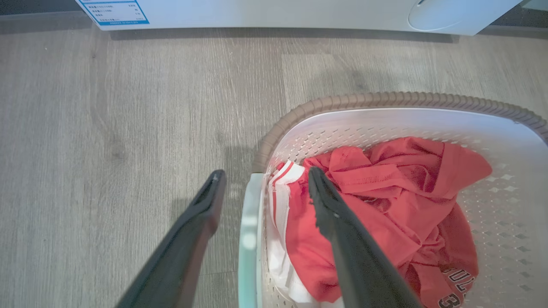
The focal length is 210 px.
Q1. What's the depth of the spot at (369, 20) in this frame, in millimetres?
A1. 302

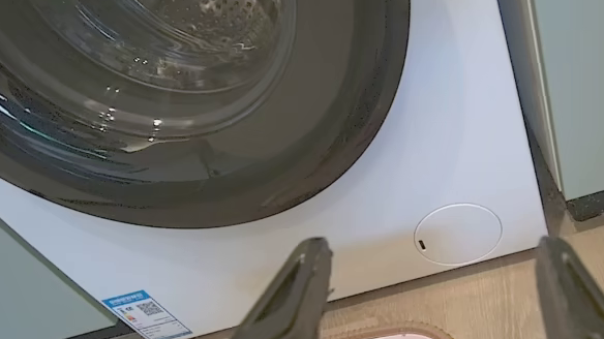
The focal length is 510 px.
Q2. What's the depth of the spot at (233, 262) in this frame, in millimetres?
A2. 684

